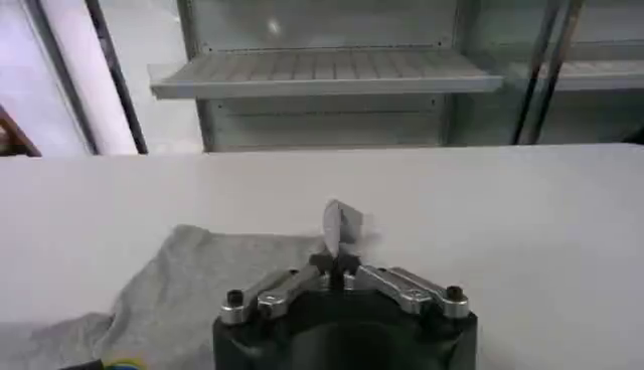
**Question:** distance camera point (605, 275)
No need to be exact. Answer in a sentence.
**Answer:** In this image, the depth of point (605, 275) is roughly 211 millimetres.

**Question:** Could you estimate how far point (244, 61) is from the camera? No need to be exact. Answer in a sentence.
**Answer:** Relative to the camera, point (244, 61) sits at a depth of 1036 millimetres.

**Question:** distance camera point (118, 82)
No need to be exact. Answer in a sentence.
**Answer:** Looking through the camera, point (118, 82) is about 749 millimetres away.

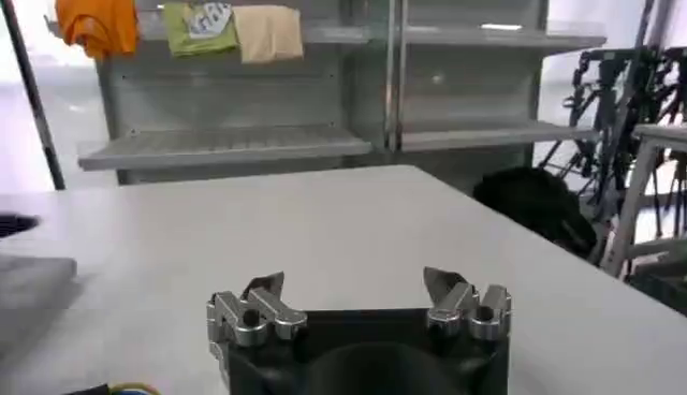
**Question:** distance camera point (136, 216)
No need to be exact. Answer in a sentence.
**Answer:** In this image, the depth of point (136, 216) is roughly 473 millimetres.

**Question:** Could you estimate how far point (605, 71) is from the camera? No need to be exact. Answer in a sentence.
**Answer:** Relative to the camera, point (605, 71) sits at a depth of 1614 millimetres.

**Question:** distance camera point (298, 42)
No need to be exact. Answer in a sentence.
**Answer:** Looking through the camera, point (298, 42) is about 1078 millimetres away.

